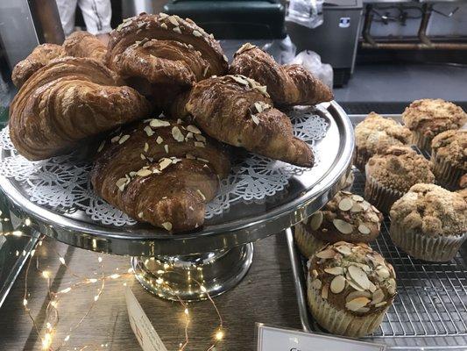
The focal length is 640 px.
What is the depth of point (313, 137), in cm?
65.4
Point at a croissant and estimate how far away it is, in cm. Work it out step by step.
Pixel: (70, 107)
Opposite edges: (10, 126), (133, 89)
Apparent size = √((133 - 10)² + (126 - 89)²) = 128 px
Real size ≈ 11.1 cm
Distance from the camera = focal length · real size / apparent size = 640 · 11.1 / 128 = 55.5 cm
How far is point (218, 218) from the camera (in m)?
0.553
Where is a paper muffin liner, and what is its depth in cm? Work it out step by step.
Pixel: (342, 317)
Opposite edges: (308, 305), (375, 328)
Apparent size = √((375 - 308)² + (328 - 305)²) = 71 px
Real size ≈ 7.2 cm
Distance from the camera = focal length · real size / apparent size = 640 · 7.2 / 71 = 64.9 cm
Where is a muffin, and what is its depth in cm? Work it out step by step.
Pixel: (350, 289)
Opposite edges: (342, 241), (357, 336)
Apparent size = √((357 - 342)² + (336 - 241)²) = 96 px
Real size ≈ 9.7 cm
Distance from the camera = focal length · real size / apparent size = 640 · 9.7 / 96 = 64.7 cm
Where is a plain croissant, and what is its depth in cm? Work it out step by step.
Pixel: (243, 118)
Opposite edges: (190, 91), (313, 156)
Apparent size = √((313 - 190)² + (156 - 91)²) = 139 px
Real size ≈ 12.2 cm
Distance from the camera = focal length · real size / apparent size = 640 · 12.2 / 139 = 56.2 cm
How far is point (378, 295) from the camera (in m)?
0.631
